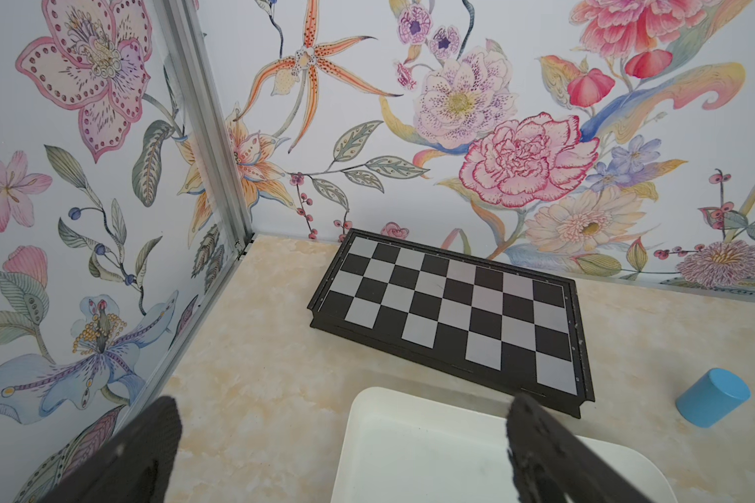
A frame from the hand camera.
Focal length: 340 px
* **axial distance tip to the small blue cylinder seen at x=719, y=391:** 15.0 centimeters
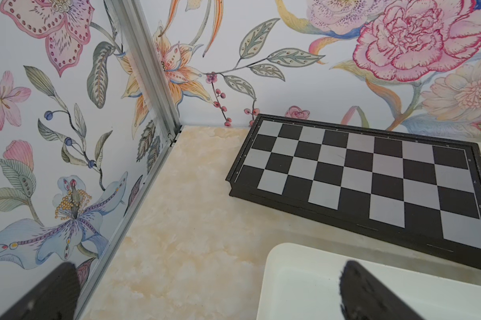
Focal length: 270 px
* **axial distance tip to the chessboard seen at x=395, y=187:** 21.2 centimeters
